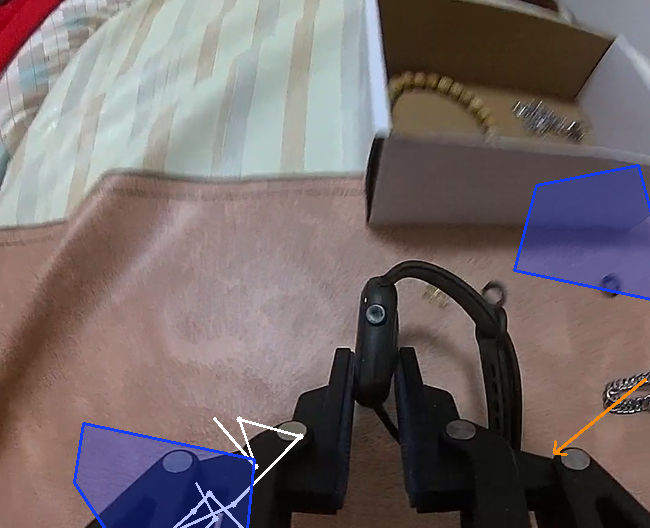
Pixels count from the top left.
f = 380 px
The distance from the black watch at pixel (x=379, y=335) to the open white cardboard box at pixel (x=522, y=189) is 9.6 cm.
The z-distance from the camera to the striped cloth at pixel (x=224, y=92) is 20.6 cm.
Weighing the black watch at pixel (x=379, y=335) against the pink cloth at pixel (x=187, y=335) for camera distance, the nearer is the black watch.
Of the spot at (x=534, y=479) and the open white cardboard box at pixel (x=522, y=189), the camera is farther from the open white cardboard box at pixel (x=522, y=189).
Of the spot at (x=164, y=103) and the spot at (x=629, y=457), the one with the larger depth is the spot at (x=164, y=103).
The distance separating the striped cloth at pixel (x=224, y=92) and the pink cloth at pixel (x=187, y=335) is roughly 14.3 cm.
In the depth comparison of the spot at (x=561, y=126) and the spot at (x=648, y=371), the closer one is the spot at (x=648, y=371).
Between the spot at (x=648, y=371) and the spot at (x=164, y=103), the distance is 35.0 cm.
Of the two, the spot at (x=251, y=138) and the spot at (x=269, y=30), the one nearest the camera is the spot at (x=251, y=138).
